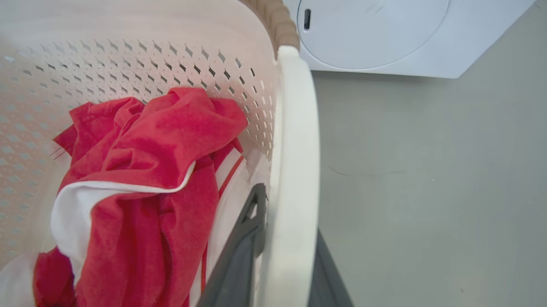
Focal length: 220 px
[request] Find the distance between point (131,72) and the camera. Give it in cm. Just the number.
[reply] 18.8
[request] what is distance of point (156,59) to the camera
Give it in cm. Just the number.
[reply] 17.6
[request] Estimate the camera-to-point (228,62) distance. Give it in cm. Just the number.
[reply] 16.2
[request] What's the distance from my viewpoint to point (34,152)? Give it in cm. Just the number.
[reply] 21.0
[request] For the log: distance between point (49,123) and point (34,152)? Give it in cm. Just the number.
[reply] 3.3
